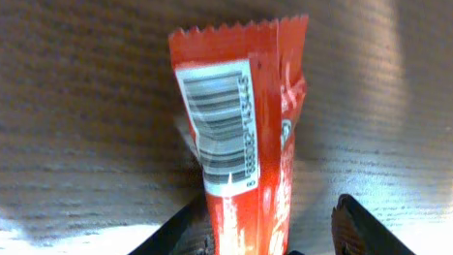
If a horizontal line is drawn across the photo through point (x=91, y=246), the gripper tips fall above it.
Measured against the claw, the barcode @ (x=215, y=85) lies left.
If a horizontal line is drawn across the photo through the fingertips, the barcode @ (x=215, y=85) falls above it.
